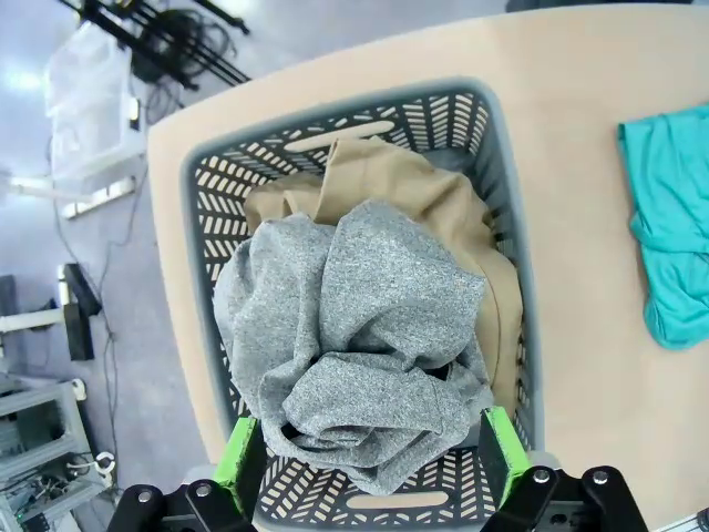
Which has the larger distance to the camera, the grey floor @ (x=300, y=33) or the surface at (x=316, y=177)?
the grey floor @ (x=300, y=33)
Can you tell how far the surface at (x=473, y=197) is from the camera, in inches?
around 10.0 in
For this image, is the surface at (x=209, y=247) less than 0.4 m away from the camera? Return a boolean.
true
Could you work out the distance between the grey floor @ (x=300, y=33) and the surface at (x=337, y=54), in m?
around 1.127 m
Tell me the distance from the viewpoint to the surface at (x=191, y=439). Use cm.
around 146.5 cm
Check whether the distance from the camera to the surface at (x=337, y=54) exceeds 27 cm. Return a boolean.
true
